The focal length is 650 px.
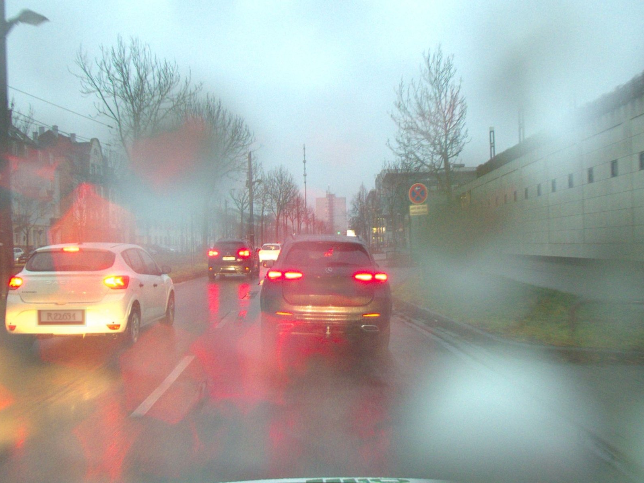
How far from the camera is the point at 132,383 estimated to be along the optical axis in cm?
872

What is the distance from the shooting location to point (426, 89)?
62.6ft

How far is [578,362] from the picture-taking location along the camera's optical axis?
25.4 ft

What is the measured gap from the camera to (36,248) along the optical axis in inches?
351

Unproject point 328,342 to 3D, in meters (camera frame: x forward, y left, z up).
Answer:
(8.32, -0.08, -1.23)

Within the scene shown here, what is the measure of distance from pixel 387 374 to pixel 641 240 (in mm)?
17835

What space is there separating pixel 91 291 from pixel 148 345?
1.02m

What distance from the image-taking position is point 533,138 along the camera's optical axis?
121 ft

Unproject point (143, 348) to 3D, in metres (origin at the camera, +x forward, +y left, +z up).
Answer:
(8.61, 2.37, -1.35)

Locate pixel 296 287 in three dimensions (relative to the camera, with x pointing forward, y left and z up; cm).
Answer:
(835, 33, -57)

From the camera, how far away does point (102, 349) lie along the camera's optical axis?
28.0 ft

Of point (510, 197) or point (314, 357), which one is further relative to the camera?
point (510, 197)

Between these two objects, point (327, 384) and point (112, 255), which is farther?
point (112, 255)

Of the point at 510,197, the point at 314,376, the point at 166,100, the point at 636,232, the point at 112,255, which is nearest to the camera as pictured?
the point at 314,376

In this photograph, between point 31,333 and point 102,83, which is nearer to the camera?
point 31,333

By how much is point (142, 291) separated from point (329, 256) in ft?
10.3

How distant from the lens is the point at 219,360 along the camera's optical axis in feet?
27.0

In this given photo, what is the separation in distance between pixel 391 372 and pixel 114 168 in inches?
1809

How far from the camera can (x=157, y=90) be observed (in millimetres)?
25543

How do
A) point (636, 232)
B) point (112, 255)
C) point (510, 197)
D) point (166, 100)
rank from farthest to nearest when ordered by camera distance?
1. point (510, 197)
2. point (166, 100)
3. point (636, 232)
4. point (112, 255)

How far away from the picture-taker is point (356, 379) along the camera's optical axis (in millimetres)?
8236

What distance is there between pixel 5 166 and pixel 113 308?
1089 cm

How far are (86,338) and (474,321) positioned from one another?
19.8ft
